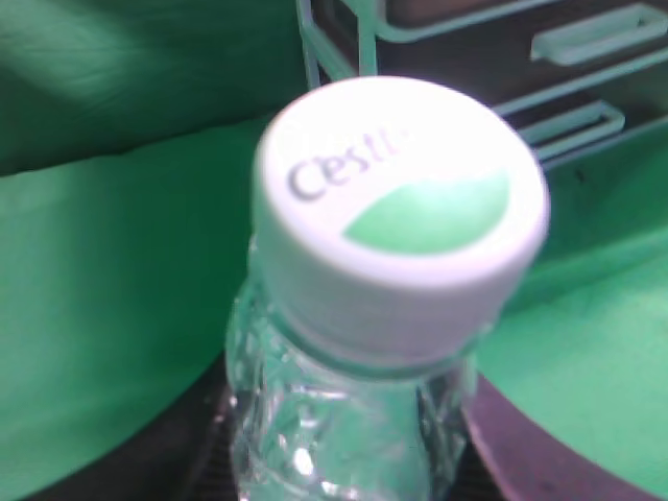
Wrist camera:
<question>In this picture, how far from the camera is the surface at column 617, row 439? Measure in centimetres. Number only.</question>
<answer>35</answer>
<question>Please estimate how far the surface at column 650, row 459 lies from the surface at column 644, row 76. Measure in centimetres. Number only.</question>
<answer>34</answer>
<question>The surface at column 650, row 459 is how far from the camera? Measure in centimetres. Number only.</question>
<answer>34</answer>
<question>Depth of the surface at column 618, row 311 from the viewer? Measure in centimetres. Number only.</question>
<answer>41</answer>
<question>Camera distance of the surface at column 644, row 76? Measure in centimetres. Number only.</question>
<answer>48</answer>
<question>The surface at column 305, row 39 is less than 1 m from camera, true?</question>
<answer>yes</answer>
